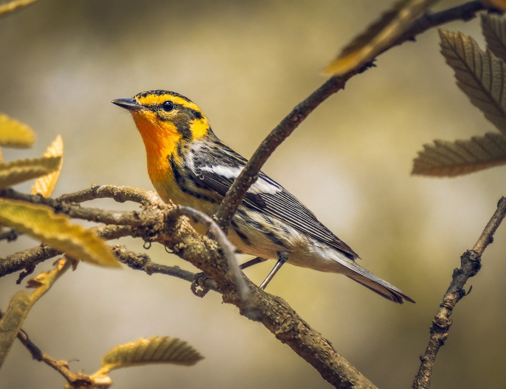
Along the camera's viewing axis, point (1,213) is 0.110 meters out.
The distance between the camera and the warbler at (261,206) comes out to 0.228 meters.
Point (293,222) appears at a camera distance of 0.230 meters.
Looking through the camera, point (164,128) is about 0.236 meters away.
